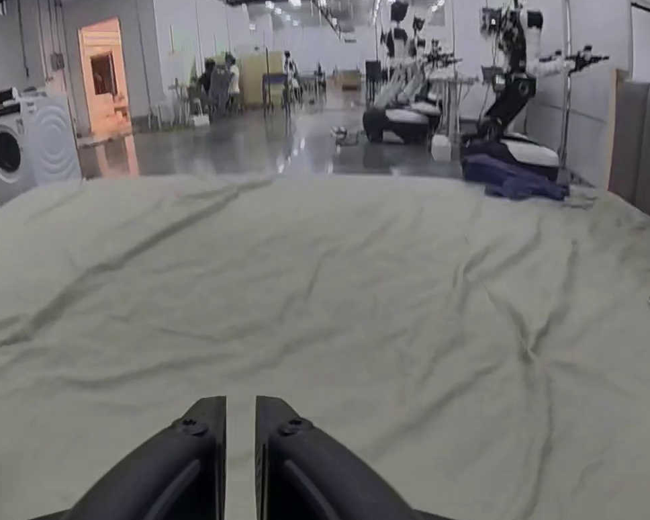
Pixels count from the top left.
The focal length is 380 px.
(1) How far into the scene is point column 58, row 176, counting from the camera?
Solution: 2.474 m
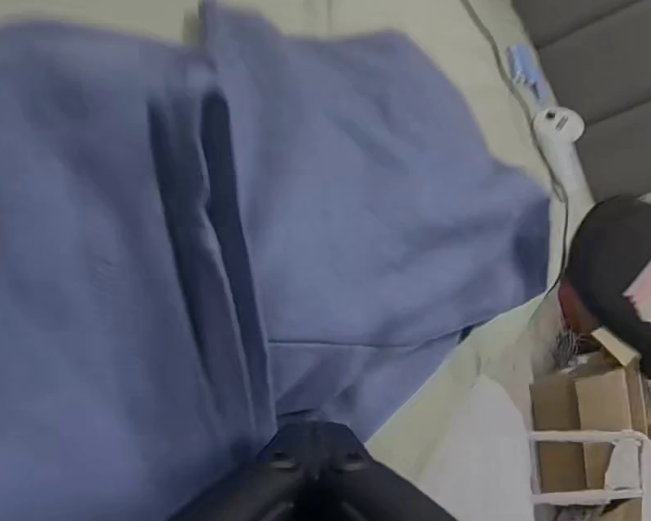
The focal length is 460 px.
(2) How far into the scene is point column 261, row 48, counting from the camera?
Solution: 0.171 m
